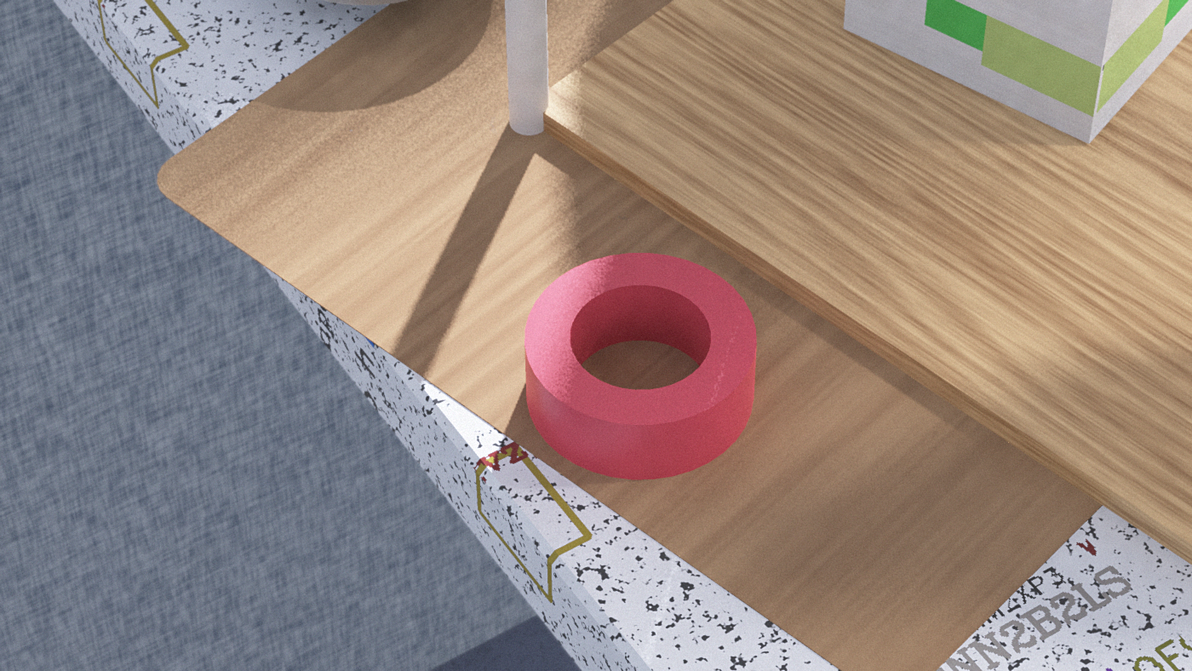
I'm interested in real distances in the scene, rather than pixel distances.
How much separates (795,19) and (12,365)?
71.2cm

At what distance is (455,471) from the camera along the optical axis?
675mm

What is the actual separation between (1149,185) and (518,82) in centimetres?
15.6

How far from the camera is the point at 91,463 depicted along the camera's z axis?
4.770 ft

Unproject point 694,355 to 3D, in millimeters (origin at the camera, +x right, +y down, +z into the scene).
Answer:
(23, 5, 680)

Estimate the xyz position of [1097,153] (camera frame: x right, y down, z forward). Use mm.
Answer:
(123, -45, 717)

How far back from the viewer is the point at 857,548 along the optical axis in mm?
643

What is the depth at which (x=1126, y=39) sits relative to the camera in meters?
0.706

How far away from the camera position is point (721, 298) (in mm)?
668

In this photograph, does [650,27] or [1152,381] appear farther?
[650,27]

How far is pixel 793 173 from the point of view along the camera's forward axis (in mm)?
713

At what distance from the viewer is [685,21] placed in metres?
0.751

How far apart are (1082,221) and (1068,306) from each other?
0.093 ft

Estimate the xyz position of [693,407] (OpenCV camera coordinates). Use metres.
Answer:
(0.022, 0.016, 0.646)

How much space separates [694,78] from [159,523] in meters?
0.834

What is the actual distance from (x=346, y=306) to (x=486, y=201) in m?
0.048

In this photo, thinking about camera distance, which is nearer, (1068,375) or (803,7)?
(1068,375)

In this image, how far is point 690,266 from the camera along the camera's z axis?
675mm

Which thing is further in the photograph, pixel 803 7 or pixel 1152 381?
pixel 803 7

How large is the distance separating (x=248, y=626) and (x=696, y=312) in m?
0.986

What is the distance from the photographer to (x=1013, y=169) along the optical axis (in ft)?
2.342
